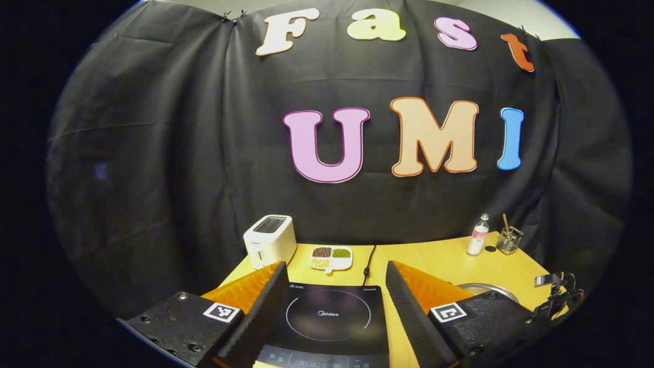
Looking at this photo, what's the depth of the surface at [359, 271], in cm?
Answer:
The range from the camera to the surface at [359, 271] is 59.9 cm.
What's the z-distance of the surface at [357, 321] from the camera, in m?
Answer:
The distance from the camera to the surface at [357, 321] is 0.344 m.
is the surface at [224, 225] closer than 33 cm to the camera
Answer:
no
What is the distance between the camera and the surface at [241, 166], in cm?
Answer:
The surface at [241, 166] lies at roughly 75.7 cm from the camera.
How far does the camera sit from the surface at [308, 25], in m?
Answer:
From the viewpoint of this photo, the surface at [308, 25] is 0.556 m away.
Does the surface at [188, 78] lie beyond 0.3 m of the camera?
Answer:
yes
